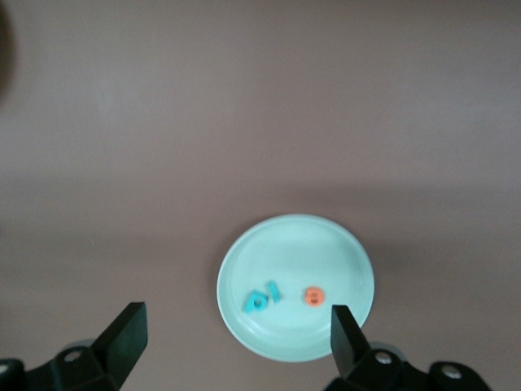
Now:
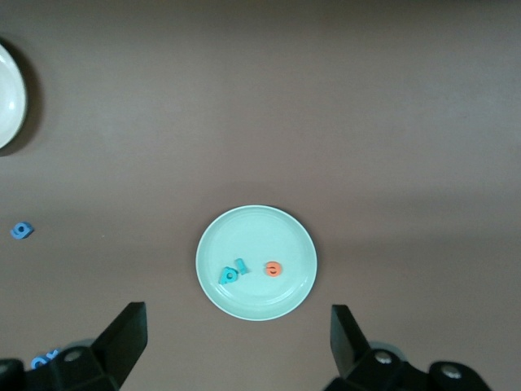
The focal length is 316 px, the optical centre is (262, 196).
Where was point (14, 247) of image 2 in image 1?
out of view
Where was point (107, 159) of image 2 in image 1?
[103, 142]
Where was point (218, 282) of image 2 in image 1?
[242, 310]
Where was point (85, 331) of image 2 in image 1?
hidden
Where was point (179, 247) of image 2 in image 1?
[193, 263]
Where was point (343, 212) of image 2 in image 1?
[408, 229]
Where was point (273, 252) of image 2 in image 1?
[316, 275]
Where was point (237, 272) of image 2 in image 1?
[267, 298]
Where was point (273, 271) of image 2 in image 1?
[313, 299]
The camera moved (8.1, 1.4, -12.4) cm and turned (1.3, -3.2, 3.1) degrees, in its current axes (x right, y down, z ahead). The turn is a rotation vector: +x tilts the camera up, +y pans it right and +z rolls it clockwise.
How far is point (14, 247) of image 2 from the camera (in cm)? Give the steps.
Match in image 1: out of view, so can't triangulate
Depth by eye ≈ 56.5 cm
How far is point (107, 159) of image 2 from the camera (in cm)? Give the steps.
Match in image 1: (103, 142)
Lens distortion: small
Without the rotation = (103, 142) rotated by (-1.3, 3.2, -3.1) degrees = (123, 159)
Disparity in x = 123 − 107 = 16 px
Pixels from centre = 123 − 262 = -139 px
Depth = (focal length × move right − pixels from centre × move ahead) / disparity = (316 × 8.1 − (-139) × (-12.4)) / 16 = (2559.6 − 1723.6) / 16 = 836 / 16 = 52.2 cm
